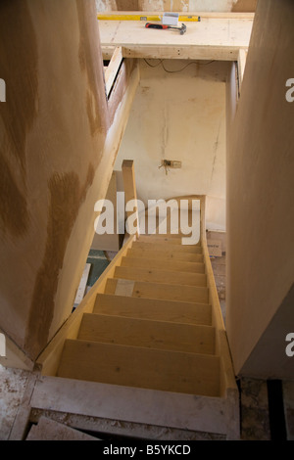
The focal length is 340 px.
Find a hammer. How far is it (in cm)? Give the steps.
Location: (167, 26)
Edge pixels: (145, 24), (186, 29)
Span in pixels = √((186 − 145)² + (29 − 24)²) = 41 px
True span ≈ 31.9 cm
Distance = focal length × true span / span in pixels = 340 × 31.9 / 41 = 264.5 cm
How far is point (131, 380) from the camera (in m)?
1.56
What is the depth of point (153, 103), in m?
3.58
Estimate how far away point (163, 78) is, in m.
3.32
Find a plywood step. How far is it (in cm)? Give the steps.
Location: (140, 367)
Edge pixels: (62, 357), (219, 377)
Span in pixels = √((219 − 62)² + (377 − 357)²) = 158 px
True span ≈ 74.9 cm
Distance = focal length × true span / span in pixels = 340 × 74.9 / 158 = 161.2 cm
